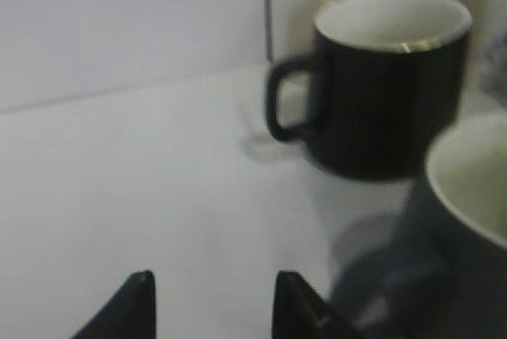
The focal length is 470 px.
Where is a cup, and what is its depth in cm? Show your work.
Location: (385, 64)
Opposite edges: (274, 66), (458, 95)
Apparent span = √((458 - 274)² + (95 - 66)²) = 186 px
True span ≈ 10.3 cm
Distance from the camera = focal length × true span / apparent span = 470 × 10.3 / 186 = 26.0 cm
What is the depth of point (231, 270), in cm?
24.7
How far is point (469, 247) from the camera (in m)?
0.147
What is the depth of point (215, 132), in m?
0.352
